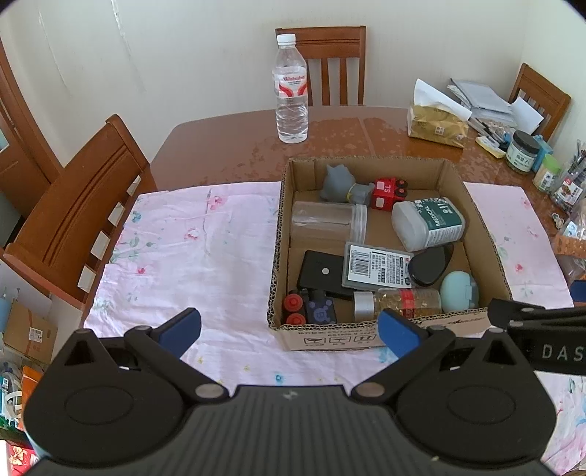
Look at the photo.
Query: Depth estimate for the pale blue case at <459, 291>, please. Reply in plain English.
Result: Roughly 264mm from the viewpoint.
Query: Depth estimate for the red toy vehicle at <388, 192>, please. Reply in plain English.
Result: Roughly 359mm from the viewpoint.
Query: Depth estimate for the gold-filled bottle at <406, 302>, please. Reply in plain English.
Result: Roughly 245mm from the viewpoint.
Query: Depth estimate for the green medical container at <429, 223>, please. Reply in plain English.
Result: Roughly 293mm from the viewpoint.
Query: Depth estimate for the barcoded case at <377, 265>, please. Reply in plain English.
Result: Roughly 299mm from the viewpoint.
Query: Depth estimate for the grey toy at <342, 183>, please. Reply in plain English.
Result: Roughly 357mm from the viewpoint.
